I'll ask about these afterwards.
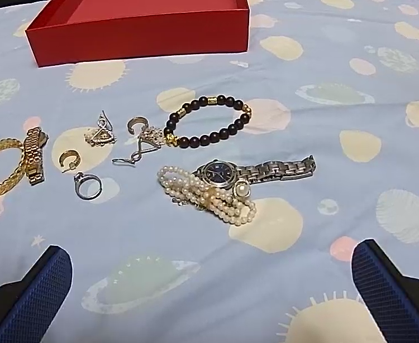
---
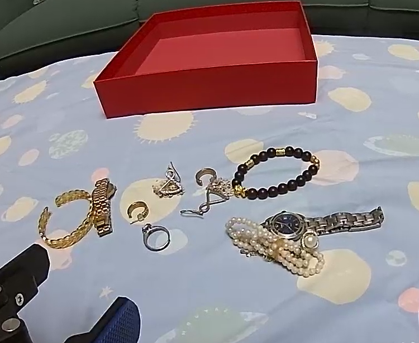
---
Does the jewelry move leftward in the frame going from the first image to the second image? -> No.
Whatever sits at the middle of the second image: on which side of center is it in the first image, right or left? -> Left.
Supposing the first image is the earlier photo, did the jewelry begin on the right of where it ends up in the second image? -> No.
